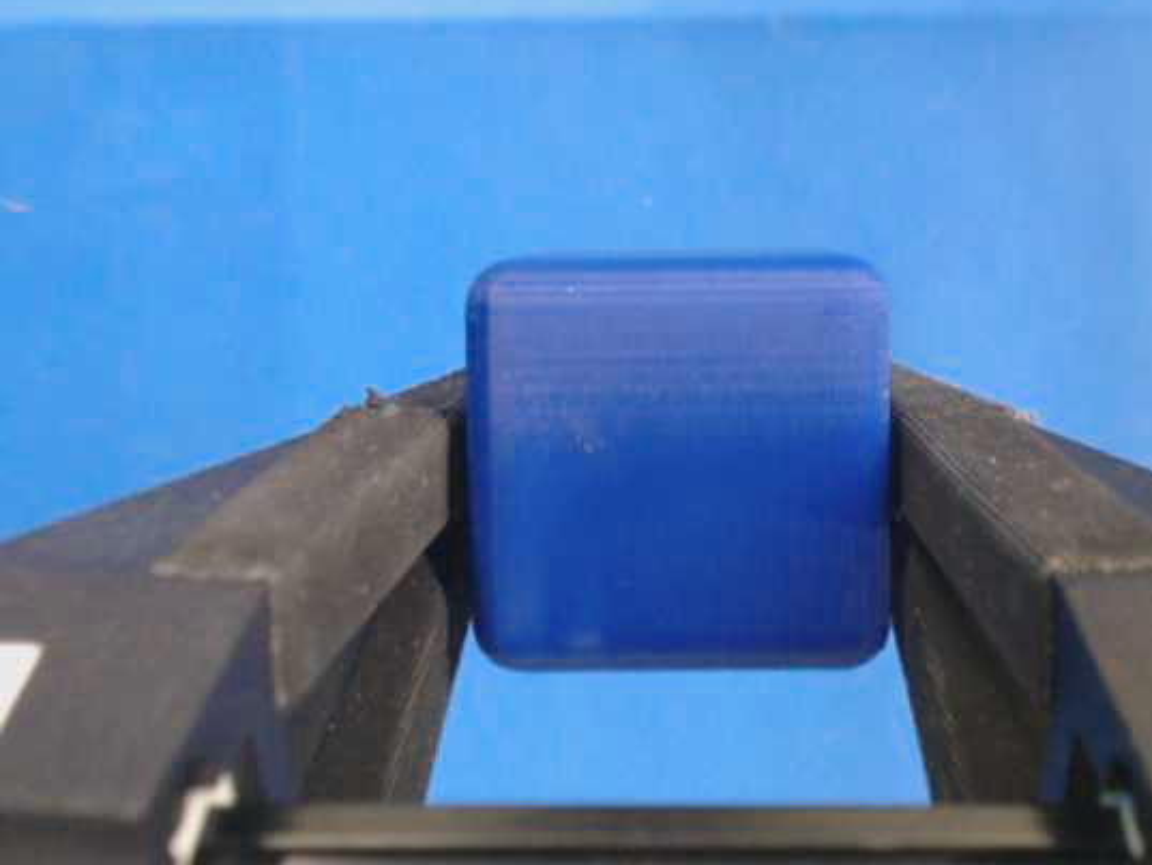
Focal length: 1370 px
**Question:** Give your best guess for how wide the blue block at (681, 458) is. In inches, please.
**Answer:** I'd say 1.6in.

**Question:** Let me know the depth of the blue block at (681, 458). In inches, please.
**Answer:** Looks like 5.2in.

